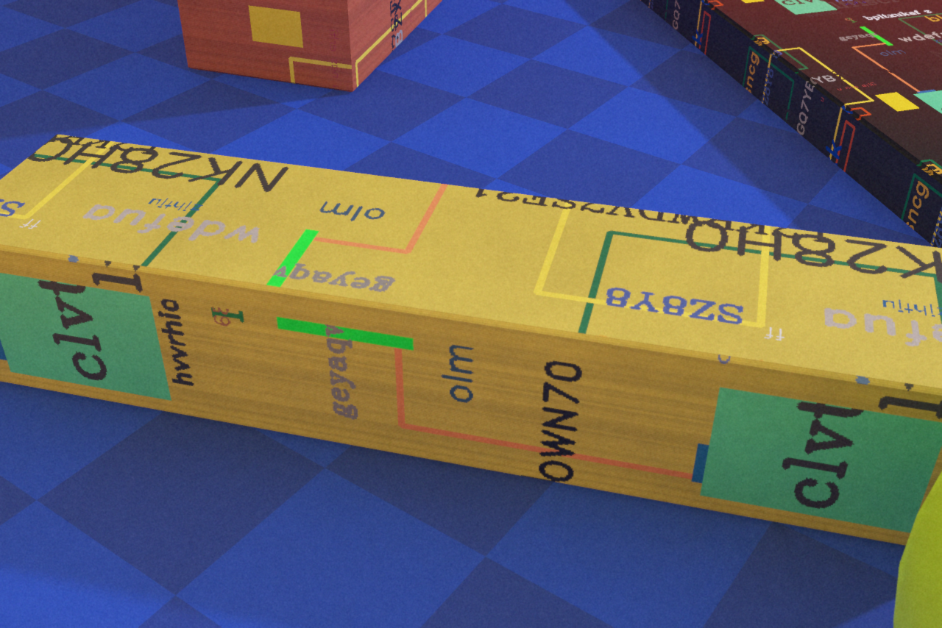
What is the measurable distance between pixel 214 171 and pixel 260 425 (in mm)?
55

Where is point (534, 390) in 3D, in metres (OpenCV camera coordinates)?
(0.011, 0.013, 0.190)

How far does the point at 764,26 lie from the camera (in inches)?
13.47

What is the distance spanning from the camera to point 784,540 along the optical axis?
0.191 meters

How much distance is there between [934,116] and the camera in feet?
0.953

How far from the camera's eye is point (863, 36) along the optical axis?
33.6cm

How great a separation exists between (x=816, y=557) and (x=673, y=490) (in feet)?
0.088

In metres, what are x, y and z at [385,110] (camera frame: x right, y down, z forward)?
(-0.026, -0.063, 0.331)

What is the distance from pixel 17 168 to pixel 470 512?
0.120 metres

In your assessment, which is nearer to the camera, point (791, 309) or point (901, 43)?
point (791, 309)

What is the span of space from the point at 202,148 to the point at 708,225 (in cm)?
16.3

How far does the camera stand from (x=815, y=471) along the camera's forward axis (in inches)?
7.27

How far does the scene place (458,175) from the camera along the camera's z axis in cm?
29.8

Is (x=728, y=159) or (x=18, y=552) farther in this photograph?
(x=728, y=159)

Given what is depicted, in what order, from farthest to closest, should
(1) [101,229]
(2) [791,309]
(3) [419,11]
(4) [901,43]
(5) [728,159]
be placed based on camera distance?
1. (3) [419,11]
2. (4) [901,43]
3. (5) [728,159]
4. (1) [101,229]
5. (2) [791,309]

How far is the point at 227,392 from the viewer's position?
209 millimetres

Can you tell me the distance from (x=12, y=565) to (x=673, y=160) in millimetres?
201

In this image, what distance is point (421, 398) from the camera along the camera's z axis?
0.648 ft

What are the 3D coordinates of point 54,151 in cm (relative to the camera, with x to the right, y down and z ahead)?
(-9.0, -3.5, 23.3)

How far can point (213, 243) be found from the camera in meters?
0.203

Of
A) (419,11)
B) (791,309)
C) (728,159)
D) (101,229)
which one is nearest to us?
(791,309)

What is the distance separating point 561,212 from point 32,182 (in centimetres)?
10.9

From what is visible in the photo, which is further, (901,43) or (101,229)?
(901,43)
